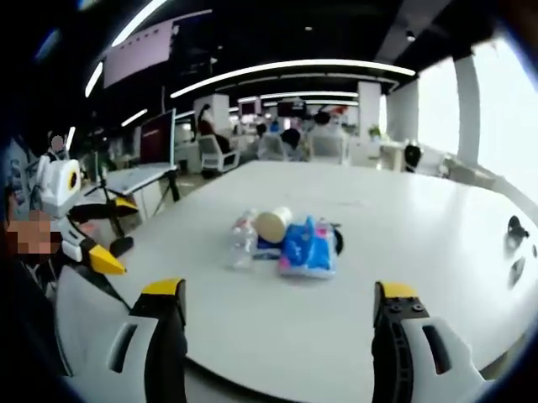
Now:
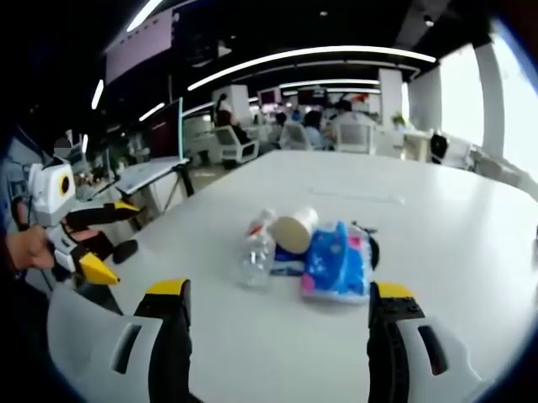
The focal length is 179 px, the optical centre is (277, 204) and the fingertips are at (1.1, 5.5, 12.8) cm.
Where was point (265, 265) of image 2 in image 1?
[249, 250]
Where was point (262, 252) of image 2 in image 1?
[247, 241]
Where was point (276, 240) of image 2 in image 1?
[258, 232]
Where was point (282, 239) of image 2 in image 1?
[262, 231]
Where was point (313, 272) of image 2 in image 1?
[289, 256]
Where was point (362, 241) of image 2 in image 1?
[328, 232]
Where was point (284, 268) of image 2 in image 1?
[265, 253]
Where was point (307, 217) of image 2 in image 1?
[283, 213]
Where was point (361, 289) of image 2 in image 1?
[327, 267]
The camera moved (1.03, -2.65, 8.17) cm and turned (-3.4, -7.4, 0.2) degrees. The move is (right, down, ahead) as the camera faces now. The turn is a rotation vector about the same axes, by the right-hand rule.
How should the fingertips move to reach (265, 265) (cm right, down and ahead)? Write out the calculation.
Match in image 1: (249, 250)
Lens distortion: small
Corrected for the turn = (249, 250) rotated by (3.4, 7.4, -0.2) degrees = (273, 238)
Shift in y = 238 - 265 = -27 px
Pixels from centre = 238 - 204 = 34 px
Depth = (focal length * move down - pixels from centre * move ahead) / shift = (179 * (-2.65) - 34 * 8.17) / (-27) = (-474.35 - 277.78) / (-27) = -752.13 / (-27) = 27.9 cm
Right of the camera ~ -2.0 cm
Down from the camera ~ 9.9 cm
From the fingertips = (right, down, depth) - fingertips = (-2.0, 9.9, 27.9) - (1.1, 5.5, 12.8) = (-3.1, 4.4, 15.1) cm
Between the fingers? no
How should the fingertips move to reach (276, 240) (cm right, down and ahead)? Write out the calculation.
Match in image 1: (258, 232)
Lens distortion: small
Corrected for the turn = (258, 232) rotated by (3.4, 7.4, -0.2) degrees = (281, 221)
Shift in y = 221 - 240 = -19 px
Pixels from centre = 221 - 204 = 17 px
Depth = (focal length * move down - pixels from centre * move ahead) / shift = (179 * (-2.65) - 17 * 8.17) / (-19) = (-474.35 - 138.89) / (-19) = -613.24 / (-19) = 32.3 cm
Right of the camera ~ -0.3 cm
Down from the camera ~ 6.6 cm
From the fingertips = (right, down, depth) - fingertips = (-0.3, 6.6, 32.3) - (1.1, 5.5, 12.8) = (-1.4, 1.1, 19.5) cm
Between the fingers? no
